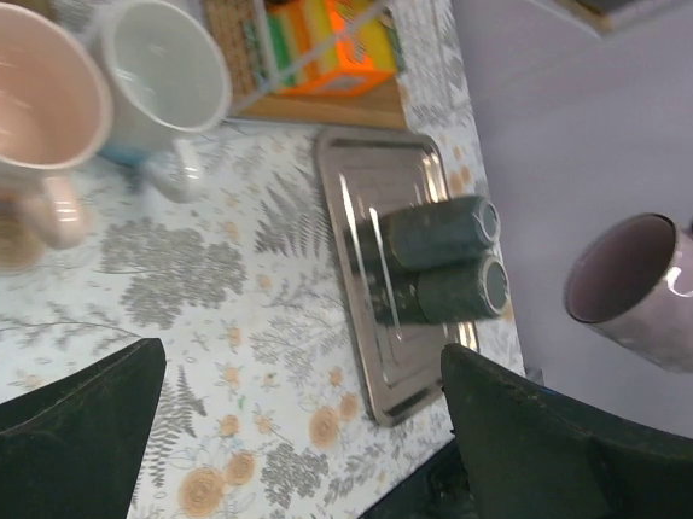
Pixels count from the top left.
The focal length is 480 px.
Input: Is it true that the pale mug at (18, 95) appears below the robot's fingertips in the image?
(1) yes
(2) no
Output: (2)
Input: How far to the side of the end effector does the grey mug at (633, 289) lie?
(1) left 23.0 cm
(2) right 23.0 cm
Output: (2)
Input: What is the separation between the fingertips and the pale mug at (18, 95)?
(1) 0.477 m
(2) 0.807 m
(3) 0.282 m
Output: (3)
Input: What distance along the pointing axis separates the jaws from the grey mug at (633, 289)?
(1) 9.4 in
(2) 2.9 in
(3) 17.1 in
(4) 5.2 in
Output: (4)
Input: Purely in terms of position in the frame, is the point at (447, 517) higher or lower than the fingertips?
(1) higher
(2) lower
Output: (2)
